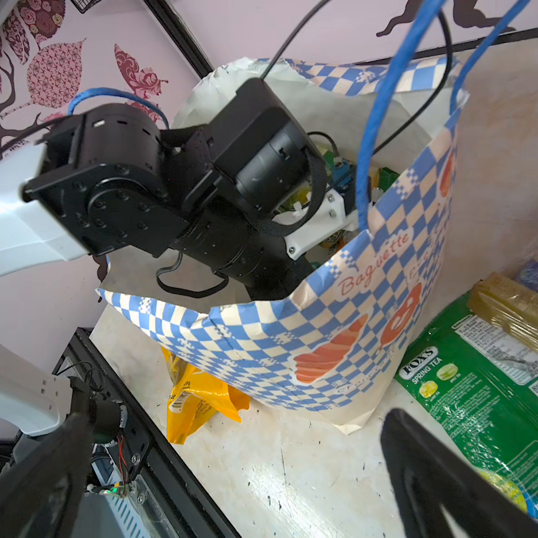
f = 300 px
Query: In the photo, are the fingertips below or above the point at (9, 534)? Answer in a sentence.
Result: In the photo, the fingertips are above the point at (9, 534).
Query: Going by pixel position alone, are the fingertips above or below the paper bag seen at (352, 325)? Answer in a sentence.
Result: The fingertips appear below the paper bag seen at (352, 325) in the frame.
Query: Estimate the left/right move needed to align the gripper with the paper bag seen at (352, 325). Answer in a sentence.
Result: The lateral move that lines the hand up with the paper bag seen at (352, 325) is 6.5 cm to the right.
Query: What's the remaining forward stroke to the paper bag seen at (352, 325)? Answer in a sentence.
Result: Ignoring sideways offset, the paper bag seen at (352, 325) is ahead of the fingertips along the tool axis by 7.7 cm.
